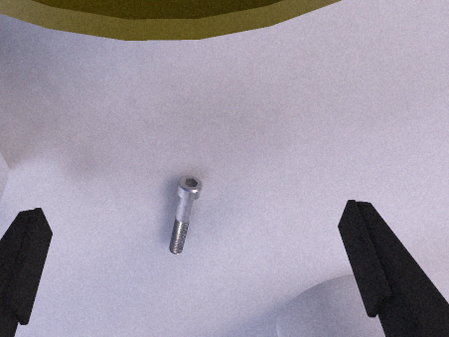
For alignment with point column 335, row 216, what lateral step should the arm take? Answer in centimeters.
Looks like 5.3 centimeters right.
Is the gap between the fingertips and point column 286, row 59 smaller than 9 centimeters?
yes
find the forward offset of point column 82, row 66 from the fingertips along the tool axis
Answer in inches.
0.9 inches ahead.
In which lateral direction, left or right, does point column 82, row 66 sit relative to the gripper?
left
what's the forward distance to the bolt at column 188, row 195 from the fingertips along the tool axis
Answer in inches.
Estimated 0.5 inches.
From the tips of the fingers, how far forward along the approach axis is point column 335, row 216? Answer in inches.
1.0 inches ahead.
